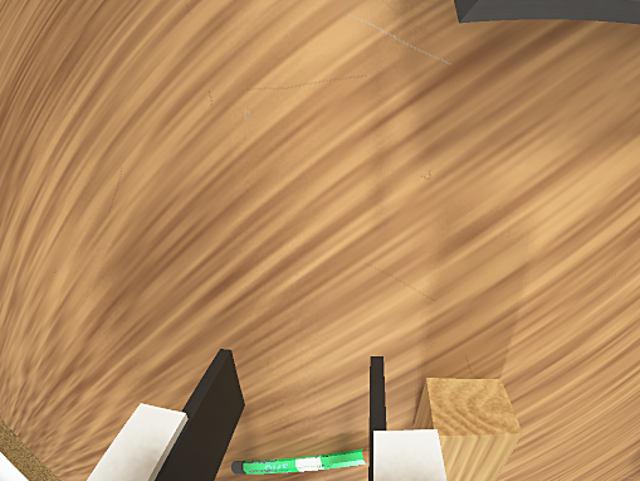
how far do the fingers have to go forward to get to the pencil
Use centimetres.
2.4 centimeters

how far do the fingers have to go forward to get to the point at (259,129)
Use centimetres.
2.5 centimeters

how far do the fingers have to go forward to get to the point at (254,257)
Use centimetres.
2.7 centimeters

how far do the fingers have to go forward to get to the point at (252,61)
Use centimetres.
2.5 centimeters

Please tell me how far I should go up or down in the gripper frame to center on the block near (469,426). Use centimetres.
2.1 centimeters down

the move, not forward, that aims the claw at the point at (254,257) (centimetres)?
2.0 centimeters left; 3.2 centimeters up

